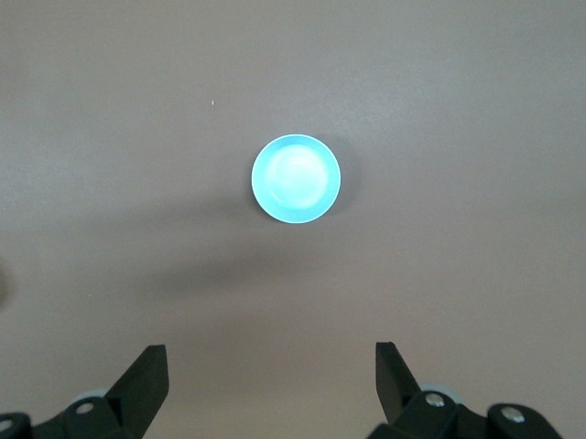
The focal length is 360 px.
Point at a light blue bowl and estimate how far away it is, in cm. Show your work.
Location: (296, 169)
Endpoints: (252, 178), (340, 178)
Apparent size = 340 - 252 = 88 px
True size ≈ 12.3 cm
Depth = focal length × true size / apparent size = 360 × 12.3 / 88 = 50.3 cm
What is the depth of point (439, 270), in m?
0.542
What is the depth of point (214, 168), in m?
0.520
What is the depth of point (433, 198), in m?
0.522
